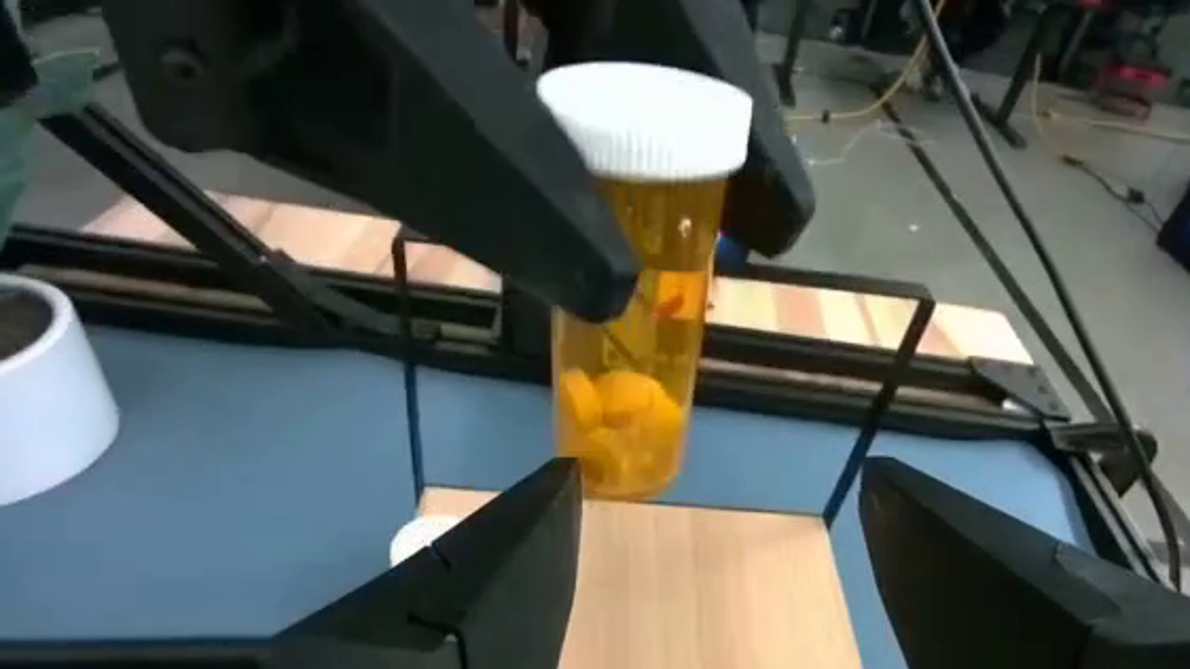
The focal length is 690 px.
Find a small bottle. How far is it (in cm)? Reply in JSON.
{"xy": [657, 119], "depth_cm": 7.4}
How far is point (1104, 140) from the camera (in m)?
3.81
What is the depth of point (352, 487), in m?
0.37
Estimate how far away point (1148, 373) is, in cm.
214.7
